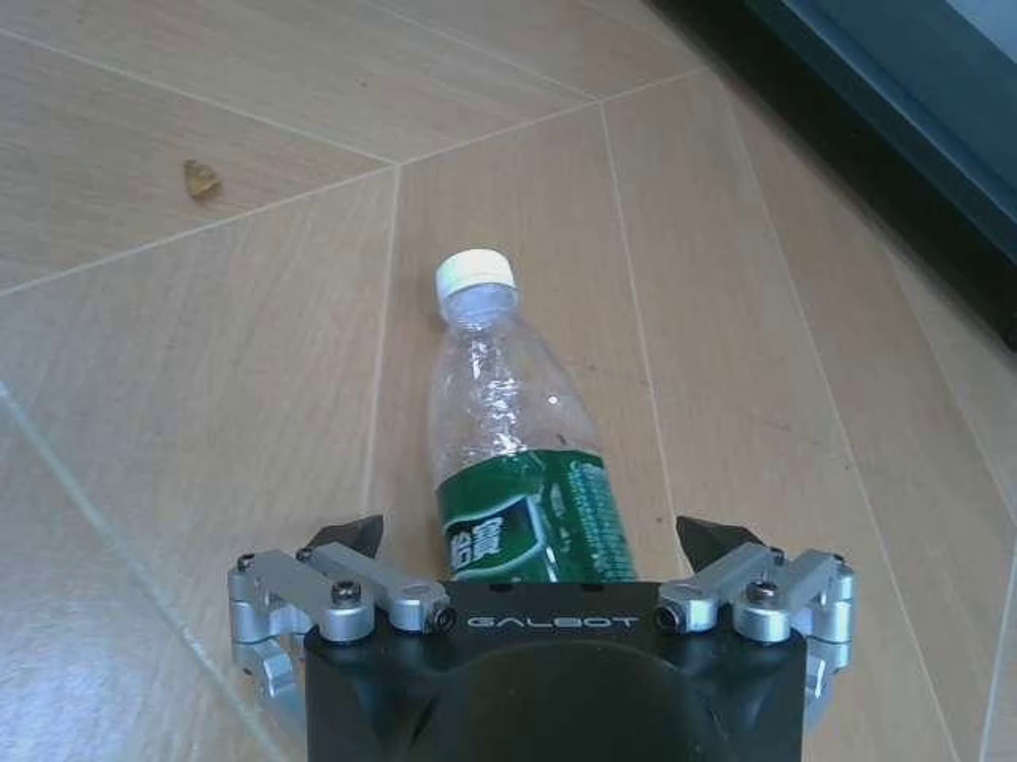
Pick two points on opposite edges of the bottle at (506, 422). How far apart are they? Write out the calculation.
True size ≈ 5.7 cm
Endpoints: (429, 439), (583, 407)
Size in the image = √((583 - 429)² + (439 - 407)²) = 157 px
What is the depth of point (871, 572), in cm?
32.5
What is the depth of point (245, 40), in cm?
32.3
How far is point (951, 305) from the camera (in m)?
0.526
